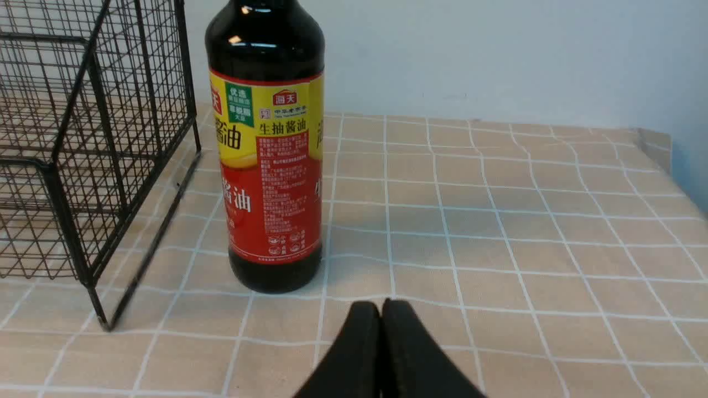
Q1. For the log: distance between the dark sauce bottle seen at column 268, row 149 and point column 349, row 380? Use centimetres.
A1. Somewhere around 22.3 centimetres.

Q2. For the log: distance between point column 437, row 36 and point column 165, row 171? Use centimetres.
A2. Somewhere around 33.3 centimetres.

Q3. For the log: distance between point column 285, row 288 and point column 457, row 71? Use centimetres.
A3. Somewhere around 36.4 centimetres.

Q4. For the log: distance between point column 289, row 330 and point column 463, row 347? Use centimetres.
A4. Somewhere around 12.0 centimetres.

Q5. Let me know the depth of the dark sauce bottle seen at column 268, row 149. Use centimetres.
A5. Somewhere near 29.1 centimetres.

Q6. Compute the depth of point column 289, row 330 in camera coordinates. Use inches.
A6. About 13.7 inches.

